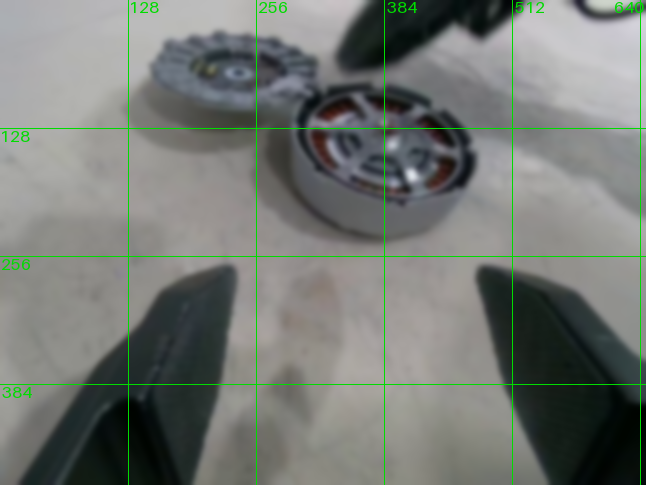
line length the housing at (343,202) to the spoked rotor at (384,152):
2.9 centimeters.
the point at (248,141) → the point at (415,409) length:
12.7 centimeters.
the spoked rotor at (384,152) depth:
15.3 centimeters.
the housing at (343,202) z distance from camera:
14.1 centimeters.
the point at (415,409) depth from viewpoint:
11.6 centimeters.
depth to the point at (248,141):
17.7 centimeters.
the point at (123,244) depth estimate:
13.5 centimeters.
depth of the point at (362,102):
16.9 centimeters.
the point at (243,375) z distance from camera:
11.6 centimeters.
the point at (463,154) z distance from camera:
16.2 centimeters.
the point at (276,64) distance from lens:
18.5 centimeters.
